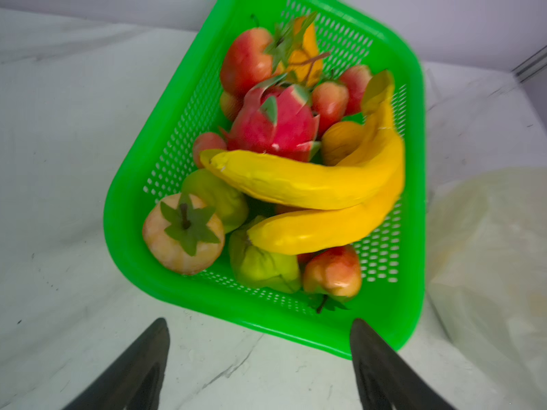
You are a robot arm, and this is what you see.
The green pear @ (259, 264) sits 206 mm from the camera.
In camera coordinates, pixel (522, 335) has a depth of 199 mm.
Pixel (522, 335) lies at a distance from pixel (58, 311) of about 402 mm.
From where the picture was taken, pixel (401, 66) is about 319 mm away.
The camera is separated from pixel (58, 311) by 206 mm.
